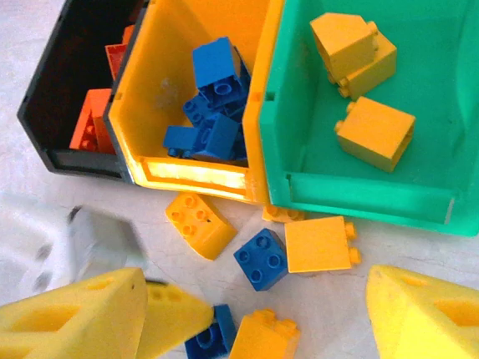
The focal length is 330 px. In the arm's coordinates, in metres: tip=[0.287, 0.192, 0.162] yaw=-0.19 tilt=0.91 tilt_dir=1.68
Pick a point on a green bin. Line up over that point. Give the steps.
Green bin: at (362, 196)
Going straight down, the gripper lands at: (335, 290)
Gap right in the picture ≈ 0.028 m
Gap up in the picture ≈ 0.051 m
Picture right, in the arm's axes = (cos(yaw), sin(yaw)) = (cos(-0.19), sin(-0.19)) = (0.982, -0.189)
Picture up, in the arm's axes = (-sin(yaw), cos(yaw)) = (0.189, 0.982)
Move = gap right × picture right + gap up × picture up = 0.028 × (0.982, -0.189) + 0.051 × (0.189, 0.982) = (0.037, 0.045) m
New position = tip + move = (0.287, 0.192) + (0.037, 0.045) = (0.324, 0.237) m
Distance to move = √(0.037² + 0.045²) = 0.058 m
Lined up before the move (within 0.02 m)? 0.058 ≥ 0.02, so no
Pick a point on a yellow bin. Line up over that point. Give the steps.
Yellow bin: at (196, 175)
Going straight down, the gripper lands at: (335, 290)
Gap right in the picture ≈ -0.086 m
Gap up in the picture ≈ 0.079 m
Picture right, in the arm's axes = (cos(yaw), sin(yaw)) = (cos(-0.19), sin(-0.19)) = (0.982, -0.189)
Picture up, in the arm's axes = (-sin(yaw), cos(yaw)) = (0.189, 0.982)
Move = gap right × picture right + gap up × picture up = -0.086 × (0.982, -0.189) + 0.079 × (0.189, 0.982) = (-0.070, 0.094) m
New position = tip + move = (0.287, 0.192) + (-0.070, 0.094) = (0.217, 0.286) m
Distance to move = √((-0.070)² + 0.094²) = 0.117 m
Lined up before the move (within 0.02 m)? 0.117 ≥ 0.02, so no
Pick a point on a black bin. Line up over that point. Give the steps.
Black bin: at (78, 83)
Going straight down, the gripper lands at: (335, 290)
Gap right in the picture ≈ -0.231 m
Gap up in the picture ≈ 0.200 m
Picture right, in the arm's axes = (cos(yaw), sin(yaw)) = (cos(-0.19), sin(-0.19)) = (0.982, -0.189)
Picture up, in the arm's axes = (-sin(yaw), cos(yaw)) = (0.189, 0.982)
Move = gap right × picture right + gap up × picture up = -0.231 × (0.982, -0.189) + 0.200 × (0.189, 0.982) = (-0.189, 0.240) m
New position = tip + move = (0.287, 0.192) + (-0.189, 0.240) = (0.098, 0.432) m
Distance to move = √((-0.189)² + 0.240²) = 0.305 m
Lined up before the move (within 0.02 m)? 0.305 ≥ 0.02, so no
